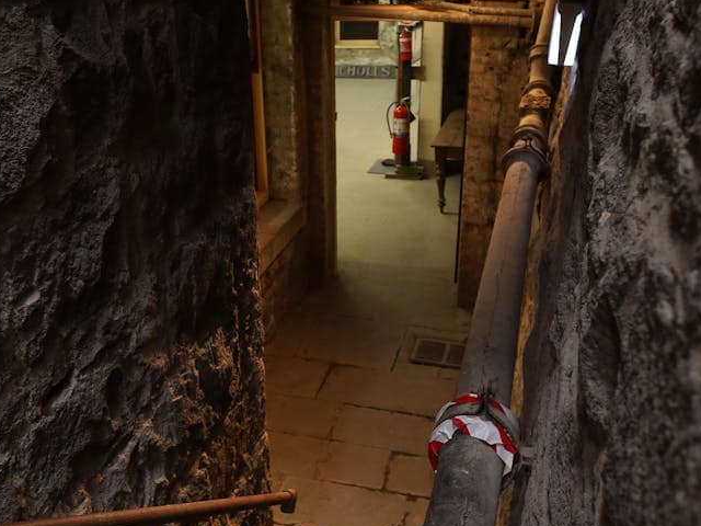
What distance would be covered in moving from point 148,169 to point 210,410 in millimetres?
887

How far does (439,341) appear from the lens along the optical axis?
20.9ft

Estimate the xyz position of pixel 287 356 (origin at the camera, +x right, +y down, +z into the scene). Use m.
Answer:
(-0.54, 0.80, 6.12)

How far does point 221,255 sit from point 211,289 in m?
0.12

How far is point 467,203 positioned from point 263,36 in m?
2.31

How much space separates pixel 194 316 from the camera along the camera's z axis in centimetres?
209

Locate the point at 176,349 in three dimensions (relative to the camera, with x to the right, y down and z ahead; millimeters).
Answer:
(-495, 245, 2005)

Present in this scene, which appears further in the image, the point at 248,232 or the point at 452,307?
the point at 452,307

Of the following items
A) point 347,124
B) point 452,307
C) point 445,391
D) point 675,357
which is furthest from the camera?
point 347,124

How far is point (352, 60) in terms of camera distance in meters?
15.1

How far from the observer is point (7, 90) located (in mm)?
1263

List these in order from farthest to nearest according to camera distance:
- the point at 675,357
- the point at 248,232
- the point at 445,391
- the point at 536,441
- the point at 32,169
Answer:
the point at 445,391, the point at 248,232, the point at 536,441, the point at 32,169, the point at 675,357

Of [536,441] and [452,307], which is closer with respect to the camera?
[536,441]

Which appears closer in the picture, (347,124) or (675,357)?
(675,357)

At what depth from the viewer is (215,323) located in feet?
7.43

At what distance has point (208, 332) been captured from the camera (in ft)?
7.29

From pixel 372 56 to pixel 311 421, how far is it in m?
11.2

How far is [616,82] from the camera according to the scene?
124 centimetres

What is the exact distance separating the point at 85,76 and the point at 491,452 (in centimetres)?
119

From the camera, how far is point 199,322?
2143 millimetres

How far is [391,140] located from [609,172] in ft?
35.8

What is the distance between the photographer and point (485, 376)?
196 centimetres

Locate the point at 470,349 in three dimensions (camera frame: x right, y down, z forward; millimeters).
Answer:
(347, 251, 2129)
